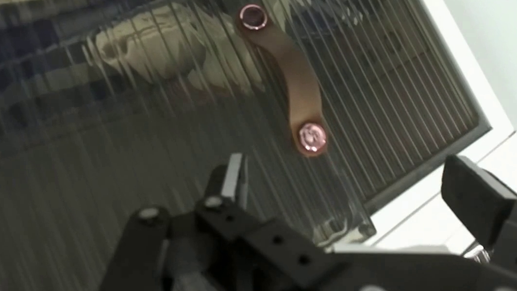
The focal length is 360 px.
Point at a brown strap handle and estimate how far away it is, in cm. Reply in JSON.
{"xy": [259, 32], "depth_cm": 25.6}
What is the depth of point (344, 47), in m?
0.291
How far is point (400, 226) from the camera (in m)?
0.264
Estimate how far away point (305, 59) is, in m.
0.263
